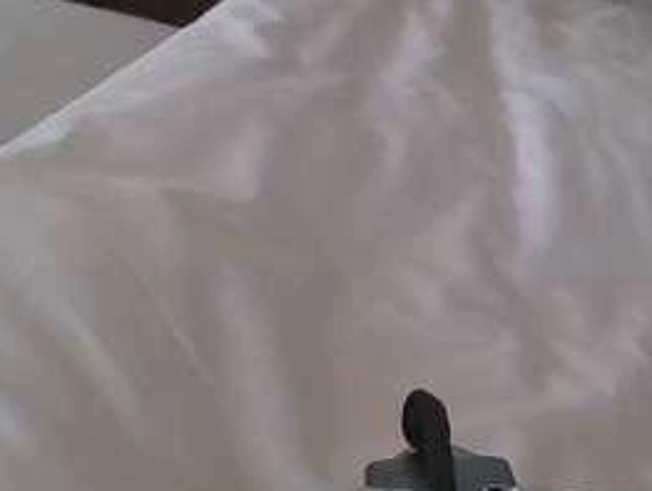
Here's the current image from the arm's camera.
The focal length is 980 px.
[request] Estimate how far the spot at (648, 432) lies from the spot at (615, 11) in the physical scene.
[reply] 1104mm
[request] How far away from the viewer does the spot at (140, 85) sit?
[reply] 537mm
[request] Judging by depth only, is the spot at (220, 297) nearer to the viewer than the spot at (615, 11)? Answer yes or no.
[reply] yes
[request] Give the 3D distance separating the spot at (200, 487) and the spot at (130, 479).
[reply] 20mm
